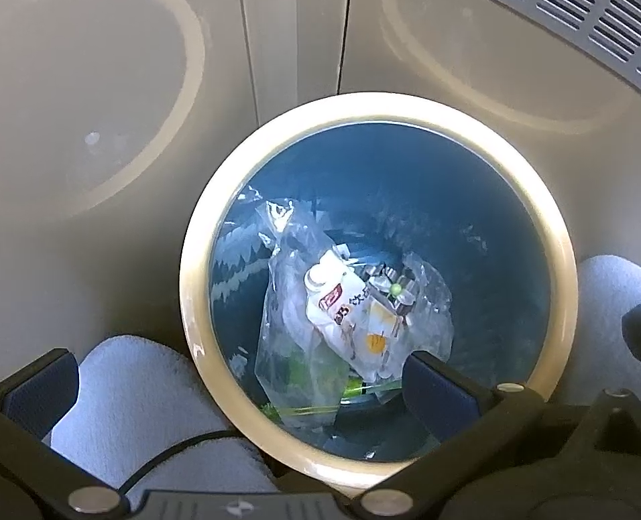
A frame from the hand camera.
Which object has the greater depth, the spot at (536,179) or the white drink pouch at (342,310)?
The white drink pouch at (342,310).
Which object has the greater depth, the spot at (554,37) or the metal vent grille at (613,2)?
The spot at (554,37).
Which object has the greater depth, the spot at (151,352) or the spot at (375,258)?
The spot at (375,258).
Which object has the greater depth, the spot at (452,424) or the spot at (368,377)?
The spot at (368,377).
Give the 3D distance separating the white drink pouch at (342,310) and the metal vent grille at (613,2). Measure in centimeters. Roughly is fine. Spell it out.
Thirty-three centimetres.
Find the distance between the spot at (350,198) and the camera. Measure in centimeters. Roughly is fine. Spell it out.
Forty-nine centimetres.
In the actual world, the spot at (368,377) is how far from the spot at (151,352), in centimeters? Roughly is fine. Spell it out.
Twenty-five centimetres.
